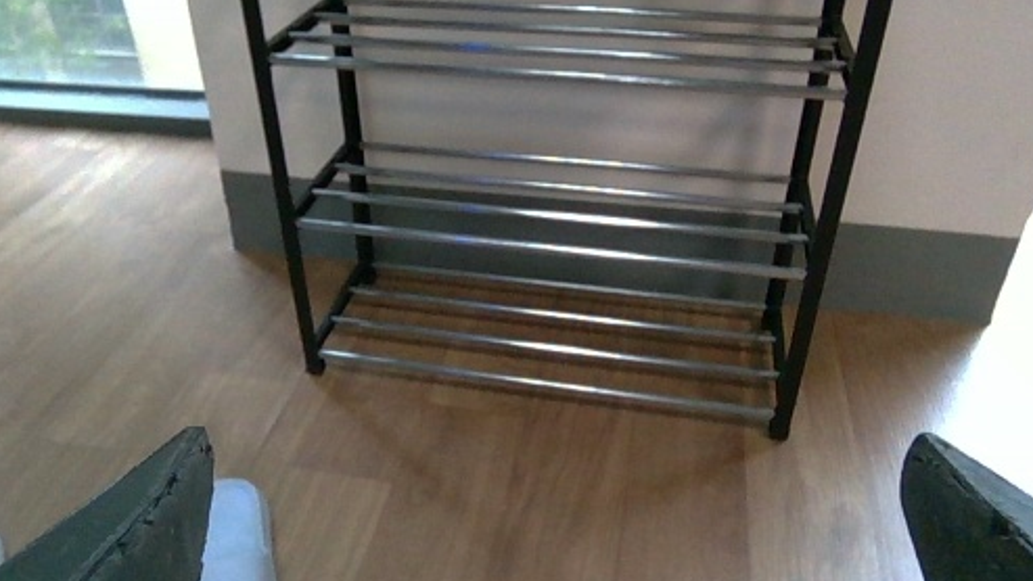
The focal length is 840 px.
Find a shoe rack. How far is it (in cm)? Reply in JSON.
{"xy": [486, 320], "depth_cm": 99.1}
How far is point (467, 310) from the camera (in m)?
1.004
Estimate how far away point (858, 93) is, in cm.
58.1
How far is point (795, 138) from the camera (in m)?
0.872
